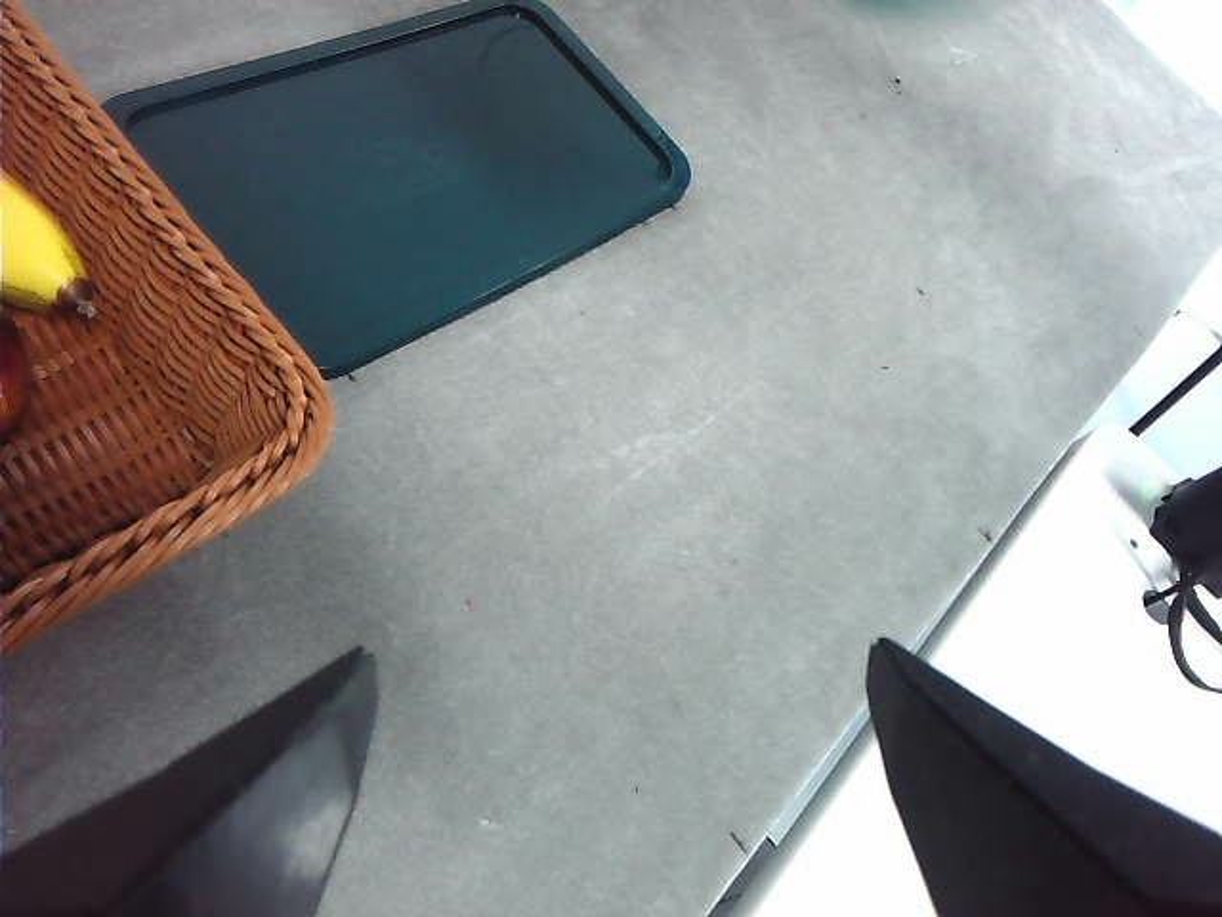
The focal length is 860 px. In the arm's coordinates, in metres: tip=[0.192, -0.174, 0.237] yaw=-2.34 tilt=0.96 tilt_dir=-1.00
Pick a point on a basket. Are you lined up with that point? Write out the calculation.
Basket: pixel (180, 409)
Going straight down, the gripper lands at: (441, 872)
Error right in the image: about -0.116 m
Error up in the image: about 0.150 m
Image right, in the arm's axes = (cos(yaw), sin(yaw)) = (cos(-2.34), sin(-2.34)) = (-0.696, -0.718)
Image up, in the arm's axes = (-sin(yaw), cos(yaw)) = (0.718, -0.696)
Move = error right * image right + error up * image up = -0.116 * (-0.696, -0.718) + 0.150 * (0.718, -0.696) = (0.188, -0.021) m
Target = tip + move = (0.192, -0.174) + (0.188, -0.021) = (0.380, -0.195) m
Distance to move = sqrt(0.188^2 + (-0.021)^2) = 0.189 m
Lined up (within 0.02 m)? 0.189 >= 0.02, so no
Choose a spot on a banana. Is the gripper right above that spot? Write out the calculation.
Banana: pixel (44, 277)
Going straight down, the gripper lands at: (441, 872)
Error right in the image: about -0.160 m
Error up in the image: about 0.172 m
Image right, in the arm's axes = (cos(yaw), sin(yaw)) = (cos(-2.34), sin(-2.34)) = (-0.696, -0.718)
Image up, in the arm's axes = (-sin(yaw), cos(yaw)) = (0.718, -0.696)
Move = error right * image right + error up * image up = -0.160 * (-0.696, -0.718) + 0.172 * (0.718, -0.696) = (0.235, -0.005) m
Target = tip + move = (0.192, -0.174) + (0.235, -0.005) = (0.427, -0.179) m
Distance to move = sqrt(0.235^2 + (-0.005)^2) = 0.235 m
Lined up (within 0.02 m)? 0.235 >= 0.02, so no
